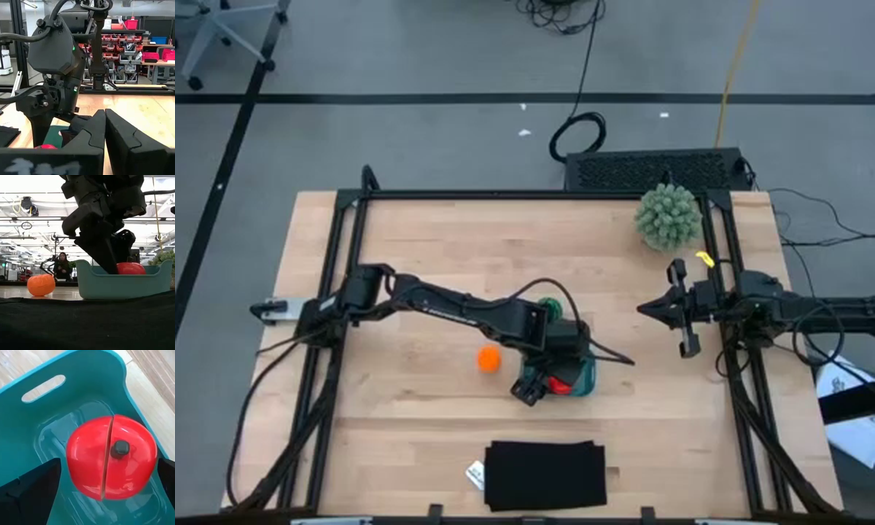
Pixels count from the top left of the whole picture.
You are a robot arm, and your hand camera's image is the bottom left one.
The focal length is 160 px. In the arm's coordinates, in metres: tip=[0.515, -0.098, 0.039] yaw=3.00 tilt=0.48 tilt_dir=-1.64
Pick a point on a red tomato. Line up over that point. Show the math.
Red tomato: at (109, 464)
Going straight down, the gripper lands at: (111, 466)
Gap right in the image ≈ -0.002 m
Gap up in the image ≈ 0.002 m
Image right, in the arm's axes = (cos(yaw), sin(yaw)) = (cos(3.00), sin(3.00)) = (-0.990, 0.141)
Image up, in the arm's axes = (-sin(yaw), cos(yaw)) = (-0.141, -0.990)
Move = gap right × image right + gap up × image up = -0.002 × (-0.990, 0.141) + 0.002 × (-0.141, -0.990) = (0.002, -0.002) m
Goal = tip + move = (0.515, -0.098) + (0.002, -0.002) = (0.517, -0.100) m
Distance to move = √(0.002² + (-0.002)²) = 0.003 m
Already lined up (within 0.02 m)? 0.003 < 0.02, so yes
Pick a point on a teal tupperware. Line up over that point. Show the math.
Teal tupperware: at (3, 433)
Going straight down, the gripper lands at: (111, 466)
Gap right in the image ≈ -0.077 m
Gap up in the image ≈ 0.023 m
Image right, in the arm's axes = (cos(yaw), sin(yaw)) = (cos(3.00), sin(3.00)) = (-0.990, 0.141)
Image up, in the arm's axes = (-sin(yaw), cos(yaw)) = (-0.141, -0.990)
Move = gap right × image right + gap up × image up = -0.077 × (-0.990, 0.141) + 0.023 × (-0.141, -0.990) = (0.073, -0.034) m
Goal = tip + move = (0.515, -0.098) + (0.073, -0.034) = (0.588, -0.132) m
Distance to move = √(0.073² + (-0.034)²) = 0.081 m
Already lined up (within 0.02 m)? 0.081 ≥ 0.02, so no
